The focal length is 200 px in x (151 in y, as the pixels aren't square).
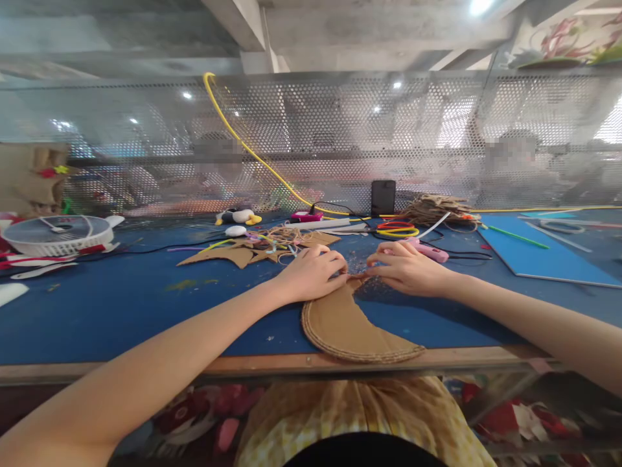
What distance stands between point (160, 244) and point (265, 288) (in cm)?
45.6

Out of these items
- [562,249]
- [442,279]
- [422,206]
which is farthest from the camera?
[422,206]

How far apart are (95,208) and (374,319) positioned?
4.055ft

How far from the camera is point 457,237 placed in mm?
494

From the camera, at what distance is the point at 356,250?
0.469 metres

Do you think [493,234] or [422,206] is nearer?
[493,234]

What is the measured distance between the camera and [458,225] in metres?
0.554

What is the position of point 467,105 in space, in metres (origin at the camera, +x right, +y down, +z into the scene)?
(2.938, -3.191, 3.506)

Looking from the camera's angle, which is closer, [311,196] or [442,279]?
[442,279]

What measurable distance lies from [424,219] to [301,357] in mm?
546

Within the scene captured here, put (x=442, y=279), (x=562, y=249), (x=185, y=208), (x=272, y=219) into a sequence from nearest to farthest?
(x=442, y=279), (x=562, y=249), (x=272, y=219), (x=185, y=208)

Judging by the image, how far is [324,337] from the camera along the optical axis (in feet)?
0.838

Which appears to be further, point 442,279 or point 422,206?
point 422,206

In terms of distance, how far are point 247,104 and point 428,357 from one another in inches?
171.32

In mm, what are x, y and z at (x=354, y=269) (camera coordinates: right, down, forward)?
(89, 96, 401)

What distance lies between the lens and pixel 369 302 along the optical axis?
0.307 m

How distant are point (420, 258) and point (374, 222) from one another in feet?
1.138

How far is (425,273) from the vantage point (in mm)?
278

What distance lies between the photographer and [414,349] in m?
0.224

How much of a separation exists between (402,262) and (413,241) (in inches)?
7.02

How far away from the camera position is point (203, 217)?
2.634ft

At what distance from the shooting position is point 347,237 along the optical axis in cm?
54.3

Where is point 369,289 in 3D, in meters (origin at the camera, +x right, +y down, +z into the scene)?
(0.100, 0.126, 0.337)
